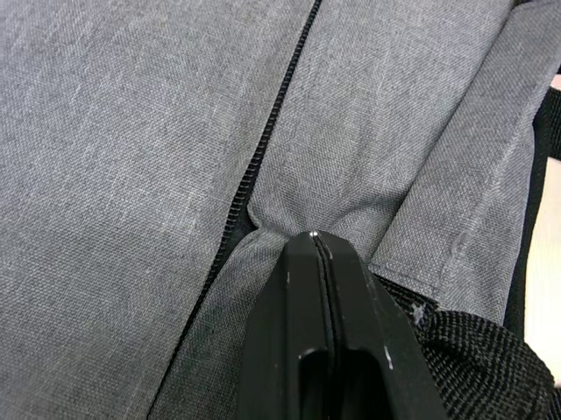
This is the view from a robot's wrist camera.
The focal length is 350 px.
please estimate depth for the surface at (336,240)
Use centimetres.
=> 8.2 cm
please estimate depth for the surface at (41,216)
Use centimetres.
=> 7.9 cm
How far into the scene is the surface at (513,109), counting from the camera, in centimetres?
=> 10.3 cm
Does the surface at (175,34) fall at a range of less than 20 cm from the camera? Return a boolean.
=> true
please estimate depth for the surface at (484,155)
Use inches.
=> 3.9 in
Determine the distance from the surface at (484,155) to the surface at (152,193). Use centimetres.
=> 9.2 cm
